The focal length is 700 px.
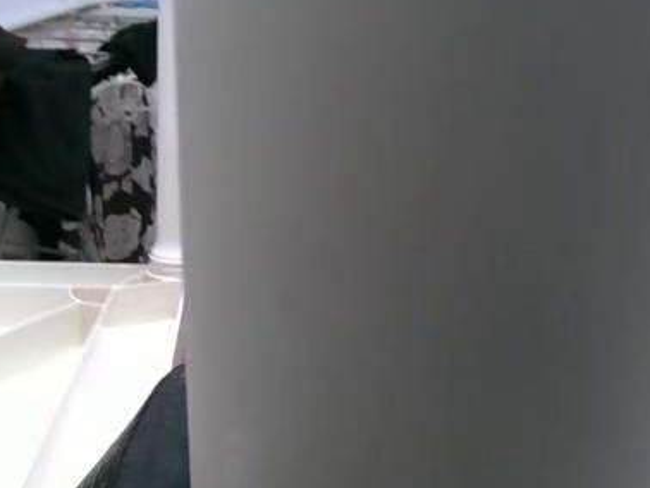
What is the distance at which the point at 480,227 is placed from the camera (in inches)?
2.04

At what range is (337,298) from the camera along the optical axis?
0.180ft

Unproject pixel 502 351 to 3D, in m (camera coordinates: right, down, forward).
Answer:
(0.014, 0.008, 0.054)

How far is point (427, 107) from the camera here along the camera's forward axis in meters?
0.05

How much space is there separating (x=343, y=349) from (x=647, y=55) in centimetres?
3.0

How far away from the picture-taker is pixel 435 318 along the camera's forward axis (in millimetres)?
54

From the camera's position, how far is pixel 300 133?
0.174 ft

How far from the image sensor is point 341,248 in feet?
0.18

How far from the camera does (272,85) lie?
5.3cm

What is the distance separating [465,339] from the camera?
0.05 m

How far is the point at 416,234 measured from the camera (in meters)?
0.05

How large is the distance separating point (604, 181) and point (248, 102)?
27 millimetres

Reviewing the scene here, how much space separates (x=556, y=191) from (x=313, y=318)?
0.02 meters

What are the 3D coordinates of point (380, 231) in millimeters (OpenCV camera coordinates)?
(4, -1, 53)

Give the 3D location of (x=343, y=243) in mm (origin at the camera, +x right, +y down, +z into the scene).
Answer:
(1, 0, 54)
